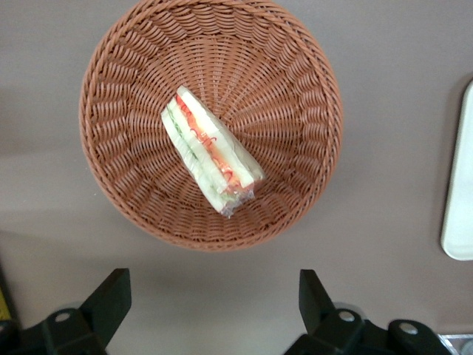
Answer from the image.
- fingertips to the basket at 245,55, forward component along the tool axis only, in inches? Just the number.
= 7.6
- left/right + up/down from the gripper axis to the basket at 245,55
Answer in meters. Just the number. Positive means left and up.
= -0.022, 0.166
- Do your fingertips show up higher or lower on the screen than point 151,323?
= higher
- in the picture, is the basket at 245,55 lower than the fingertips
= no
